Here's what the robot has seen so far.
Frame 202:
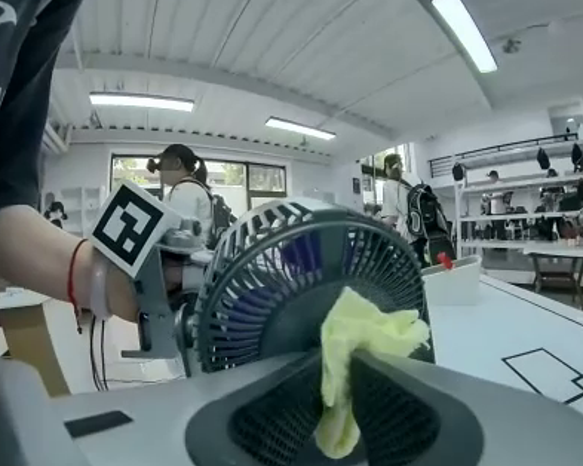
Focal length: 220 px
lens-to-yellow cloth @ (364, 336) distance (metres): 0.10
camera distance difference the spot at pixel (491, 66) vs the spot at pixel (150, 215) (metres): 1.15
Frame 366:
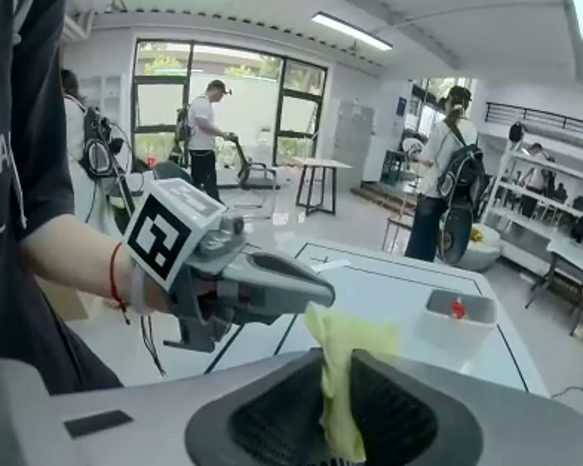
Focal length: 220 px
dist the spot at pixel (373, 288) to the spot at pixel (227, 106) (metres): 4.36
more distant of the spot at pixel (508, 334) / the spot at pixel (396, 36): spot at pixel (396, 36)
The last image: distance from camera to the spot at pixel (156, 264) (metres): 0.18
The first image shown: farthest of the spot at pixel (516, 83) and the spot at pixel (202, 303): spot at pixel (516, 83)
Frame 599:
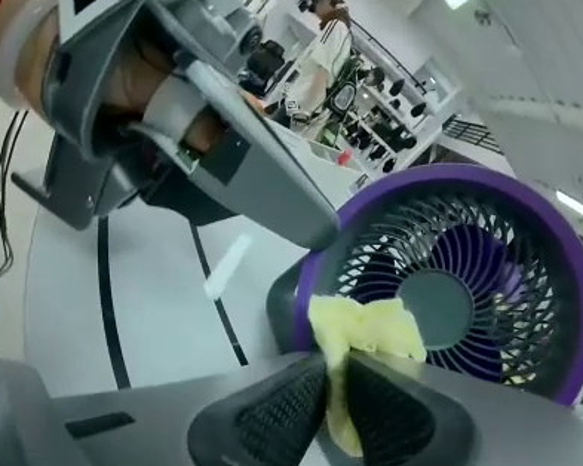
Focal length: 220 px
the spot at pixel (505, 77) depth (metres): 1.77
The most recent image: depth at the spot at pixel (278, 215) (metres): 0.10
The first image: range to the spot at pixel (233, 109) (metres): 3.15
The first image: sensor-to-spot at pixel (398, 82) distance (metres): 2.40
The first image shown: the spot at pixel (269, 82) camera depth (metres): 2.62
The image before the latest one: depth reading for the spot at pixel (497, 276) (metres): 1.83
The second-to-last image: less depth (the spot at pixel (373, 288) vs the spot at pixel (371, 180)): spot at pixel (373, 288)
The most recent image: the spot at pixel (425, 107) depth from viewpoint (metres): 2.40
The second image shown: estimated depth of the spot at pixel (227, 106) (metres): 3.83
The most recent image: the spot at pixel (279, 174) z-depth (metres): 0.09
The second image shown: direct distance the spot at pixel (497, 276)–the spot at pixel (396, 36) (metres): 3.56
